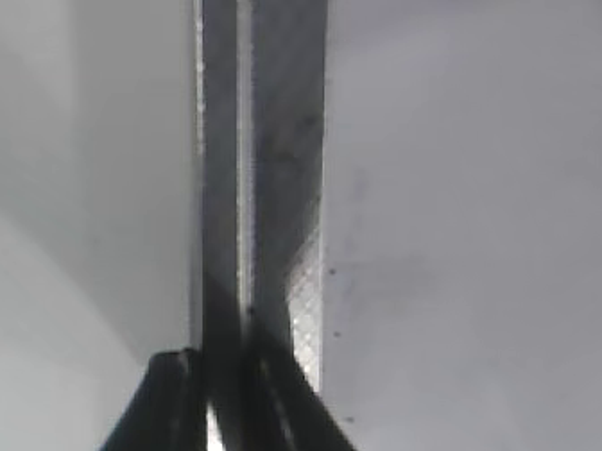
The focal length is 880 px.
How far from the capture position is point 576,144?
0.381 feet

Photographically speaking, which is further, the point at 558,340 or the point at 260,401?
the point at 558,340

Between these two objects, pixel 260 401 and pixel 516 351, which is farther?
pixel 516 351

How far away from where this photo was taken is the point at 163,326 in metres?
0.12

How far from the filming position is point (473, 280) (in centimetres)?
12.2

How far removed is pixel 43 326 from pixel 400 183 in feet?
0.17

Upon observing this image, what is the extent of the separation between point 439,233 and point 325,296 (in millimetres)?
17

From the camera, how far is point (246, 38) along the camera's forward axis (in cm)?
10.4

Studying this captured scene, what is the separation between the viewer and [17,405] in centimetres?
12.1

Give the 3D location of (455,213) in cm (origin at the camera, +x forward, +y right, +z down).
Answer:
(11.7, 2.0, -0.2)

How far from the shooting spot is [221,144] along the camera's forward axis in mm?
109

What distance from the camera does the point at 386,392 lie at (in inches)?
4.98

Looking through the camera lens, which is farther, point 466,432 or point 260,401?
point 466,432

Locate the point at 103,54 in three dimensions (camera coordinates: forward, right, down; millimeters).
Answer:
(104, -24, -21)

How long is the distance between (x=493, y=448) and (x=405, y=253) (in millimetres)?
35

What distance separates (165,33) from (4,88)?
21mm

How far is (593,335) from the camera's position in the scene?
12.8 cm

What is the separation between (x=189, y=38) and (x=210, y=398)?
0.165ft

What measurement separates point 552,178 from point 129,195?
0.178 ft

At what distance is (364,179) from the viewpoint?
0.373ft

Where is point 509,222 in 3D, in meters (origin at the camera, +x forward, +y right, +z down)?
(0.119, 0.027, 0.000)
